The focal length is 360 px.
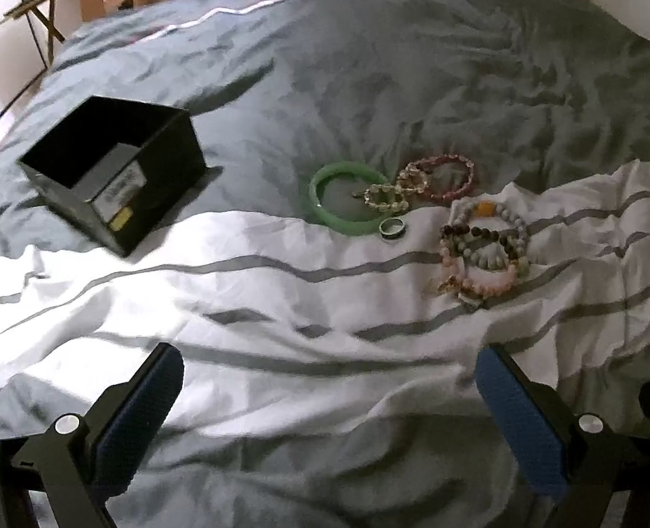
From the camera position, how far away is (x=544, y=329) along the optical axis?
227mm

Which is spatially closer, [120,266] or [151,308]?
[151,308]

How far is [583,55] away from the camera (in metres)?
0.44

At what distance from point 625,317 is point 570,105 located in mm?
302

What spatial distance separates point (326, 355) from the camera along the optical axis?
0.693 ft

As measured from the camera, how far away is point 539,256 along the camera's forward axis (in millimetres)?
262

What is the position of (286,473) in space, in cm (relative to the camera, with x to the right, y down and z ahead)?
(-2.1, 11.2, 17.1)

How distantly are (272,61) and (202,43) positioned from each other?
0.17 metres

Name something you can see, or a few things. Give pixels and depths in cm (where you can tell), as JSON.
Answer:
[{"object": "green bangle", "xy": [347, 206]}, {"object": "open black box", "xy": [117, 173], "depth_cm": 23.0}, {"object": "pink bead bracelet", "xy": [445, 177]}, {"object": "small dark ring", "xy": [392, 228]}]

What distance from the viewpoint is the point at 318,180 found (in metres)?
0.30

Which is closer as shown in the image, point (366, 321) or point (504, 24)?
point (366, 321)

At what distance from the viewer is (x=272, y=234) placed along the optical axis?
268 mm

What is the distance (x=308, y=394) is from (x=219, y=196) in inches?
7.00

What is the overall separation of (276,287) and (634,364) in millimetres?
290

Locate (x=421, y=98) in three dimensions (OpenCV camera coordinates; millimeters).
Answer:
(111, -191, 379)

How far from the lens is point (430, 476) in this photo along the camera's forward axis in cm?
16.8

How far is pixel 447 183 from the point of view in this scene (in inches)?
12.25
